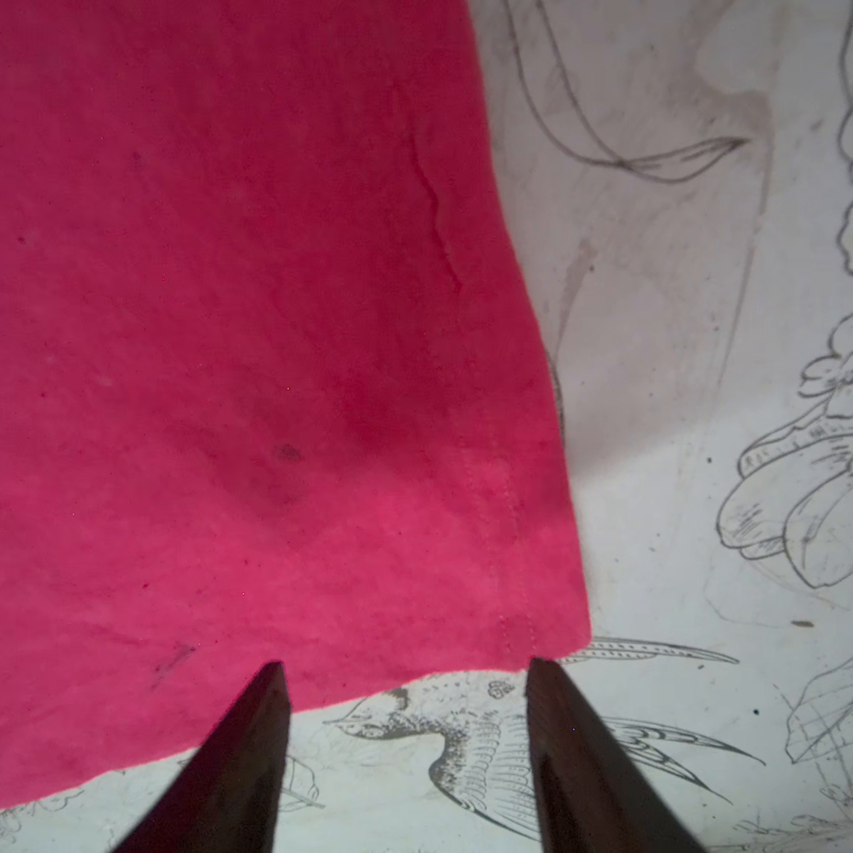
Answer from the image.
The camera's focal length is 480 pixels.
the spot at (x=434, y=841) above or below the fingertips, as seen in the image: below
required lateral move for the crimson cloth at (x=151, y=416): left
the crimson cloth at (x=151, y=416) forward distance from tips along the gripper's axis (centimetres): 3
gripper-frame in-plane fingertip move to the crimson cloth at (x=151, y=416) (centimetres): left 6 and up 4
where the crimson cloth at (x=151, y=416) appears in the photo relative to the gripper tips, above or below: above
